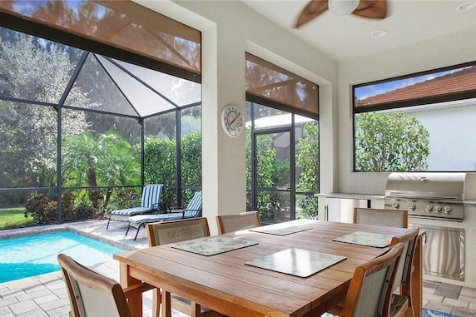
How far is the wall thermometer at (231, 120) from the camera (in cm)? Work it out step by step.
Endpoints: (232, 104), (232, 137)
Real size ≈ 34.0 cm
Apparent size = 137 − 104 = 33 px
Focal length ≈ 300 px
Depth = focal length × real size ÷ apparent size = 300 × 34.0 ÷ 33 = 309.1 cm
